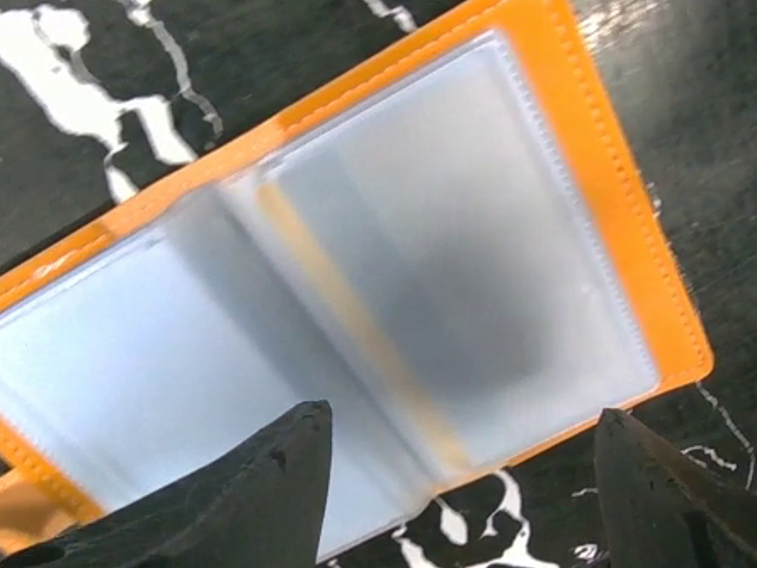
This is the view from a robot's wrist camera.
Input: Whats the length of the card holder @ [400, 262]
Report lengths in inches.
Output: Best guess, 6.2 in.
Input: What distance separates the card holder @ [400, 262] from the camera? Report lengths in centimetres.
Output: Approximately 15.5 cm.
